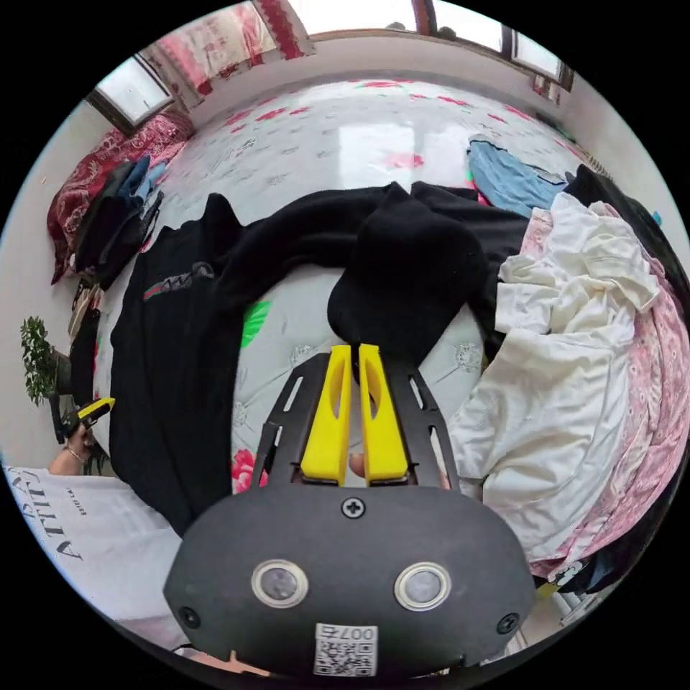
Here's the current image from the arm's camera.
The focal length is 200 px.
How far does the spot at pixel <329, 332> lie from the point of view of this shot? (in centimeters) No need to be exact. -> Approximately 25 cm.
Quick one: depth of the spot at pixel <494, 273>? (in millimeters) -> Approximately 203 mm.
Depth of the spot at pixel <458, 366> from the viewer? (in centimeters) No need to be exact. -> Close to 22 cm.
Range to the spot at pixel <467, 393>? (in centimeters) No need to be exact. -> About 22 cm.
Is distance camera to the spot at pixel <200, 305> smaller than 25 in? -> yes
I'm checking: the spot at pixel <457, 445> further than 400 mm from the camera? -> no
